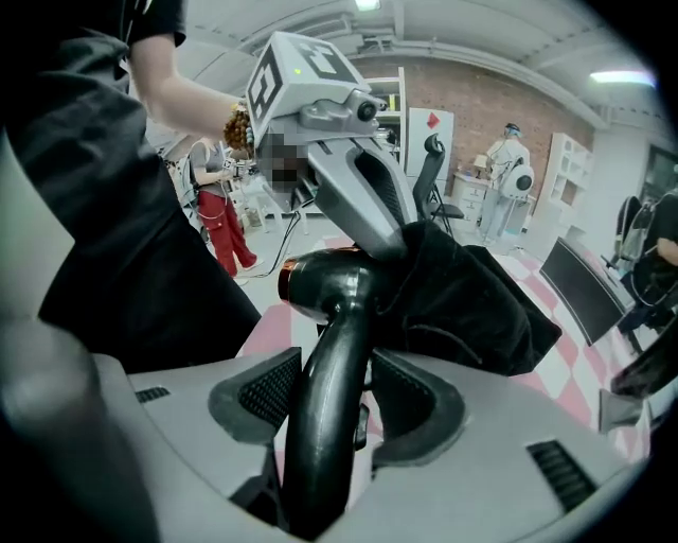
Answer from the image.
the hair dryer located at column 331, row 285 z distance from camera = 0.114m
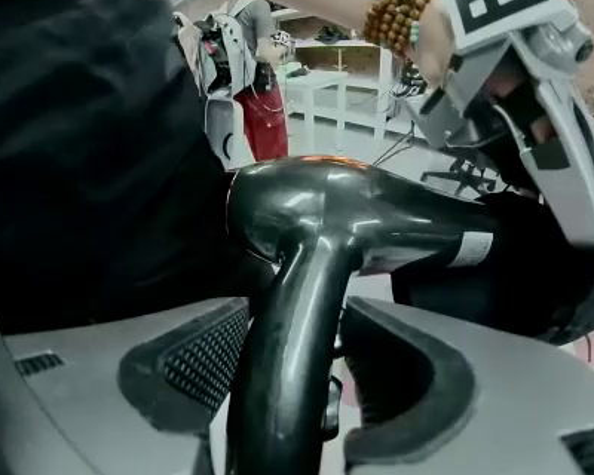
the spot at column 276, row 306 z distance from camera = 0.105m
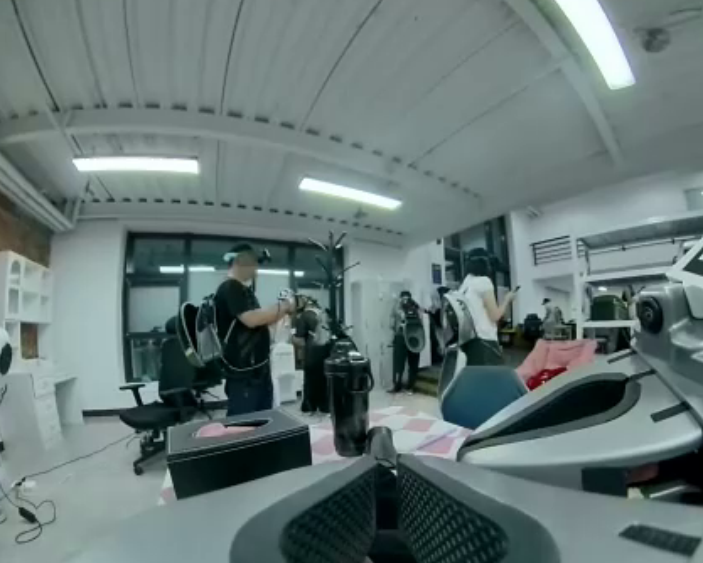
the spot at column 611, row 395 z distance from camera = 0.078m
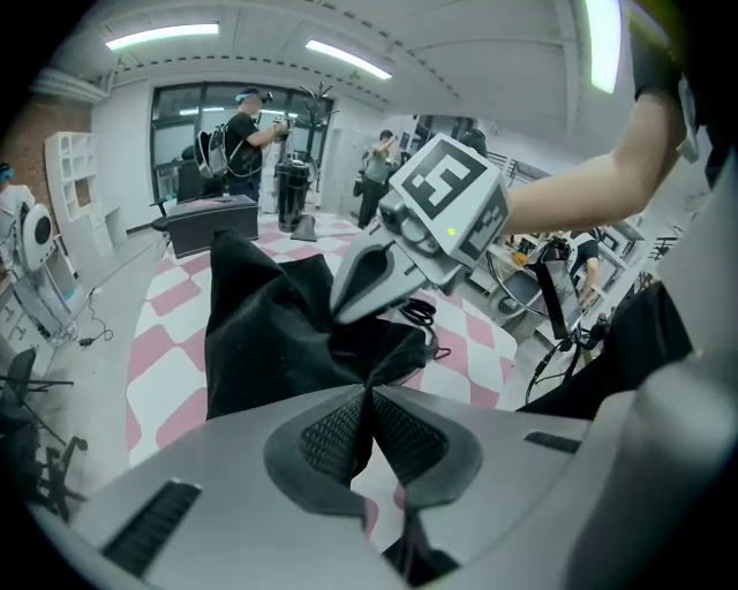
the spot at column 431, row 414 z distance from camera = 0.066m
